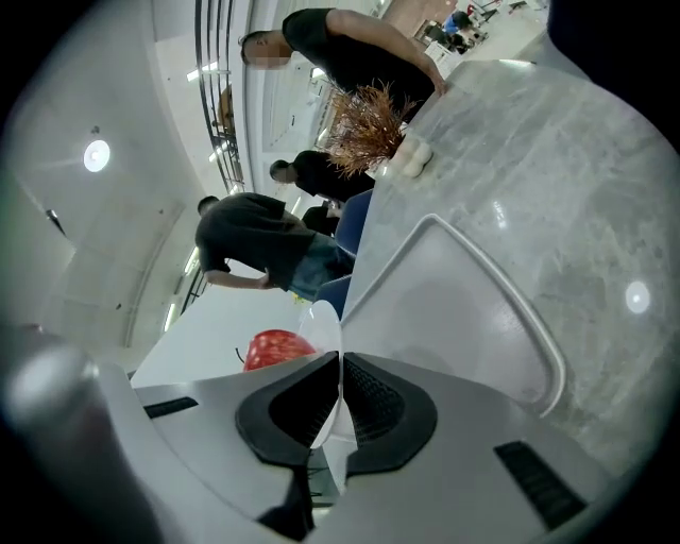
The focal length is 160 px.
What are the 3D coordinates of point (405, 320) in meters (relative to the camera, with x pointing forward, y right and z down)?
(0.207, 0.087, 0.062)

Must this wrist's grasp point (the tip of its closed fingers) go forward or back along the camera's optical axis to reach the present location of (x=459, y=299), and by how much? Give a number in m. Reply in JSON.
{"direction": "forward", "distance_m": 0.031}

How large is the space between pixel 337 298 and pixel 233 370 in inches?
113.90

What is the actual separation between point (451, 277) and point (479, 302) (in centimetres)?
4.8

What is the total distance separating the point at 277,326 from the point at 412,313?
9.007ft

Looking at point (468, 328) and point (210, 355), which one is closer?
point (468, 328)

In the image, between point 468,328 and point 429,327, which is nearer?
point 468,328

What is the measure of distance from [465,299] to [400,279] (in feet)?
0.412

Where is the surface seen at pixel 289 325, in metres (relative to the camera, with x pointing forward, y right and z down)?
(2.592, -0.885, 0.867)

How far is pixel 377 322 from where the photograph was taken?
27.2cm

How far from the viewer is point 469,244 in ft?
0.469

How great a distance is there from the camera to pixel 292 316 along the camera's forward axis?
2634 millimetres

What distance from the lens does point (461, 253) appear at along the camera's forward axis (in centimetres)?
15.2

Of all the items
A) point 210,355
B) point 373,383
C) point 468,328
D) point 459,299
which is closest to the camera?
point 373,383

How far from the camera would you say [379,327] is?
0.847 ft

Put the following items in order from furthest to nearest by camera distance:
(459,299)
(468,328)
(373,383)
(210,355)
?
(210,355) → (459,299) → (468,328) → (373,383)

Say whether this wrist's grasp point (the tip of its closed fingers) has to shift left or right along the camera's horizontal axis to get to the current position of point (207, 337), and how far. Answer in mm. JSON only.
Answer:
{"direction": "left", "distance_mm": 2267}

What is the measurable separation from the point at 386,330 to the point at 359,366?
17.1 cm

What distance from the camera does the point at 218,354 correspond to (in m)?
2.163

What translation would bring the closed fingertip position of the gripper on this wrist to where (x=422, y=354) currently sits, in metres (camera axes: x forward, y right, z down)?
(0.048, 0.096, 0.034)

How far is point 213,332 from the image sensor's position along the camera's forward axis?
2200mm

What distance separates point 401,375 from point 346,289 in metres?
0.509

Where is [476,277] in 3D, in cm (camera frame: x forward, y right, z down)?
(12.5, 12.8, 0.3)

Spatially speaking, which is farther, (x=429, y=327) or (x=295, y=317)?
(x=295, y=317)

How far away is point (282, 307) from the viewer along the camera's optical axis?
2.616 m

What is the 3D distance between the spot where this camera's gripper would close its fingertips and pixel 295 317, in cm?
274.2

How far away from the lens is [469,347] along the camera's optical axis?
108 mm
